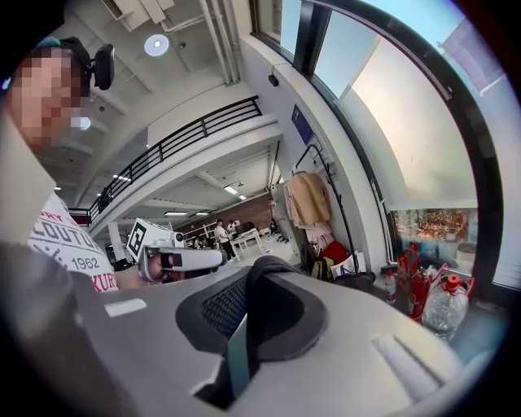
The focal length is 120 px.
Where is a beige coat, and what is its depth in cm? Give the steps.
Position in the image: (308, 208)
Edge pixels: (300, 173), (312, 225)
Apparent size = √((312 - 300)² + (225 - 173)²) = 53 px
True size ≈ 73.5 cm
Depth = focal length · true size / apparent size = 120 · 73.5 / 53 = 166.4 cm
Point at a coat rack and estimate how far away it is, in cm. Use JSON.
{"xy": [312, 145], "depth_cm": 106.1}
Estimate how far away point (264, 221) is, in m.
6.538
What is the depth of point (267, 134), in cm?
218.0
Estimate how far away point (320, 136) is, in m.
1.129
